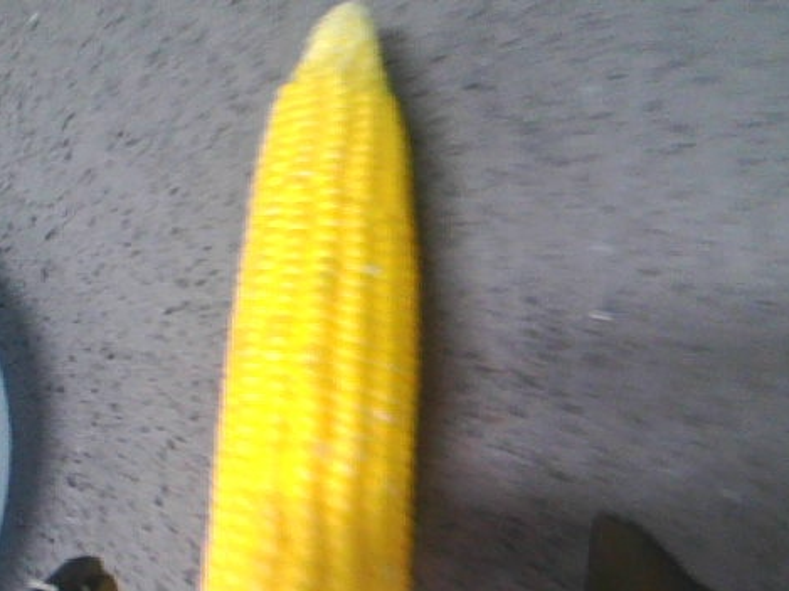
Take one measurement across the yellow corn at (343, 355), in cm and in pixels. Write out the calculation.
Real size ≈ 4.8 cm
Opposite edges: (228, 351), (419, 359)
Apparent size = √((419 - 228)² + (359 - 351)²) = 191 px
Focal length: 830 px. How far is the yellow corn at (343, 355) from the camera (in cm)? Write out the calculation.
Depth = focal length · real size / apparent size = 830 · 4.8 / 191 = 20.9 cm
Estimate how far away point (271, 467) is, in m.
0.185
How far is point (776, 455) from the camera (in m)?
0.208
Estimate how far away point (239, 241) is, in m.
0.255
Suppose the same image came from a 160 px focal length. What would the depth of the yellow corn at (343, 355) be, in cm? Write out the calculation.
Depth = focal length · real size / apparent size = 160 · 4.8 / 191 = 4.0 cm
